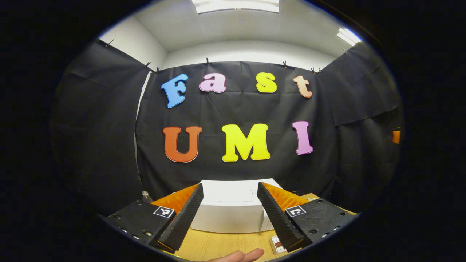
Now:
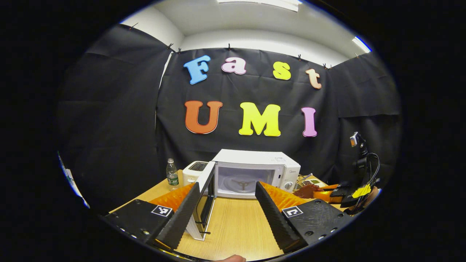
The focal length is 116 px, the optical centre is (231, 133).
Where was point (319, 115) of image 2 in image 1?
[313, 128]
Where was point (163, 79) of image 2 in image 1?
[141, 102]
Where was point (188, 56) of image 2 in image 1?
[166, 76]
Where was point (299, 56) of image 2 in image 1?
[284, 63]
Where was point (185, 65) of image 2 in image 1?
[163, 86]
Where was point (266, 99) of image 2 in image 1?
[251, 118]
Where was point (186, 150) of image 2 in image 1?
[168, 179]
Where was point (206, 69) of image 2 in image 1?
[183, 89]
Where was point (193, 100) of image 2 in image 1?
[171, 126]
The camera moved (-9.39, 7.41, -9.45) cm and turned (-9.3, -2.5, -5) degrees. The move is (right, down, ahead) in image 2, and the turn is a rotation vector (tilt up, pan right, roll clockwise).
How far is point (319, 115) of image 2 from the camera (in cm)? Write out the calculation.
Match in image 1: (313, 128)
Lens distortion: too large to triangulate
Depth by eye ≈ 82.1 cm
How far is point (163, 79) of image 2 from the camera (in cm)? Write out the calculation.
Match in image 1: (141, 102)
Lens distortion: too large to triangulate
Depth by eye ≈ 83.9 cm
